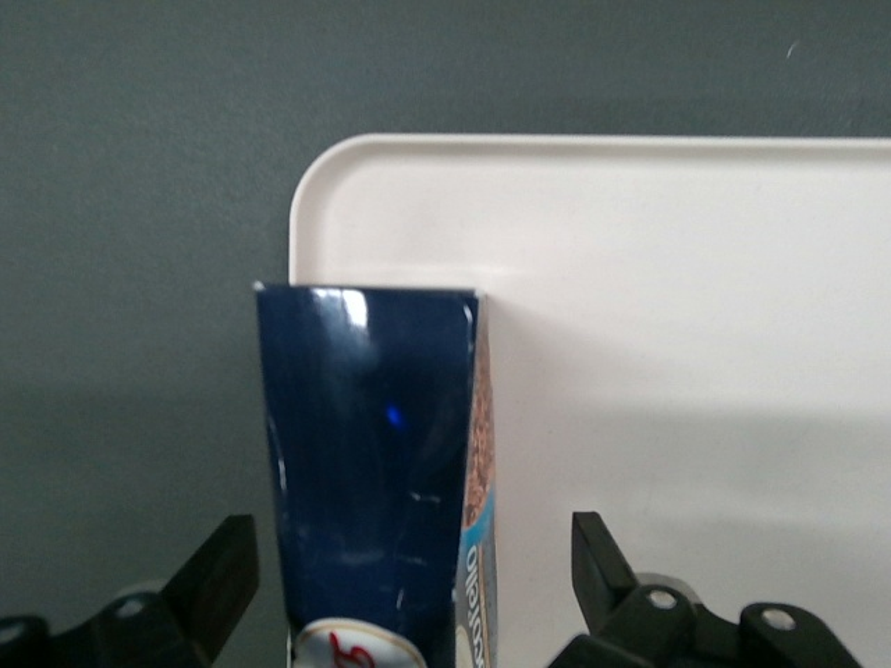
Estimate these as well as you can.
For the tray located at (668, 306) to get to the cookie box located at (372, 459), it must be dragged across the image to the left.
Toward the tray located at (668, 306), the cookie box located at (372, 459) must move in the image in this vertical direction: up.
